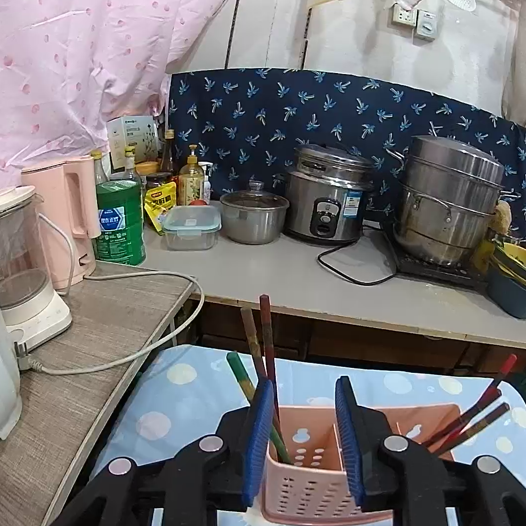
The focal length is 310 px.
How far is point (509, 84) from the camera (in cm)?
78.2
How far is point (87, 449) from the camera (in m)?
0.252
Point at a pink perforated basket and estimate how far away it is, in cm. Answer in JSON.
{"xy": [306, 493], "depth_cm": 23.3}
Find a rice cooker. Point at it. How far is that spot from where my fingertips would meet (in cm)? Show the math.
Where the fingertips would meet: at (302, 384), depth ≈ 13.1 cm
Rice cooker: at (328, 186), depth ≈ 75.7 cm
Forward = object depth - fingertip depth = 75.7 - 13.1 = 62.6 cm
Right of the fingertips ≈ 6.5 cm
Down from the fingertips ≈ -34.0 cm
Total distance = sqrt(forward^2 + right^2 + down^2) = sqrt(62.6^2 + 6.5^2 + (-34.0)^2) = 71.5 cm
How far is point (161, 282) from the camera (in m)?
0.541
